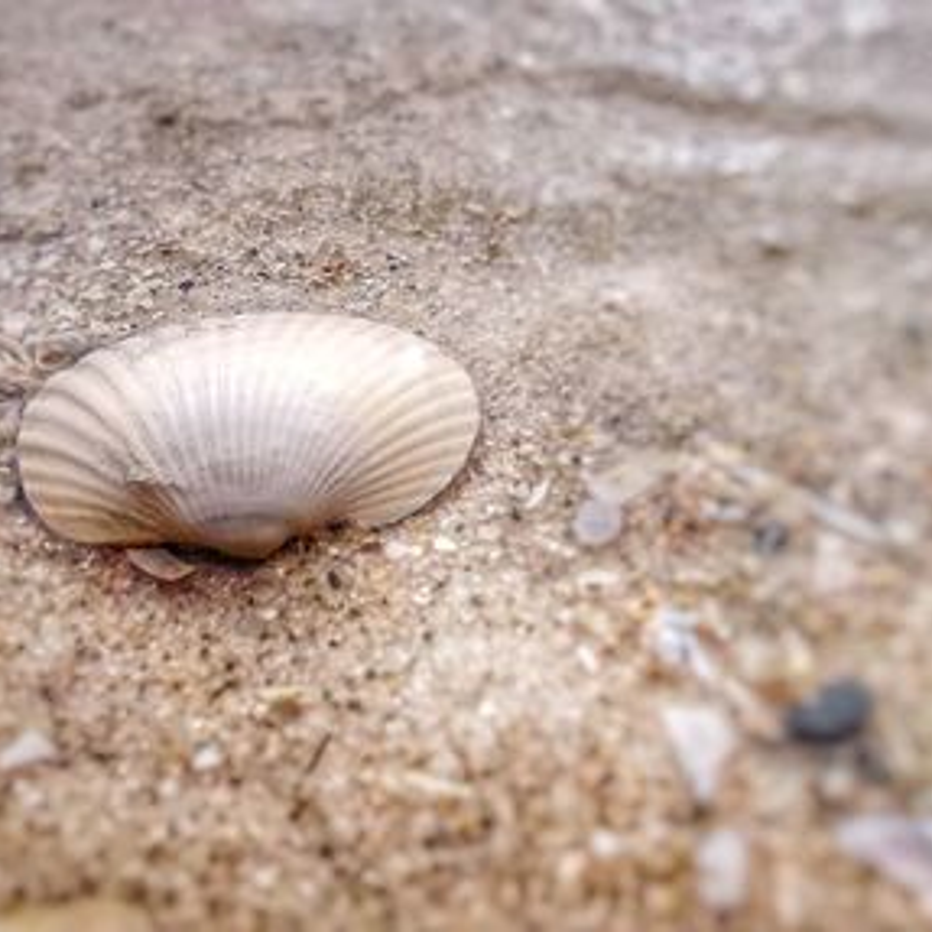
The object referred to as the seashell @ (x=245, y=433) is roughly 4 centimetres long.
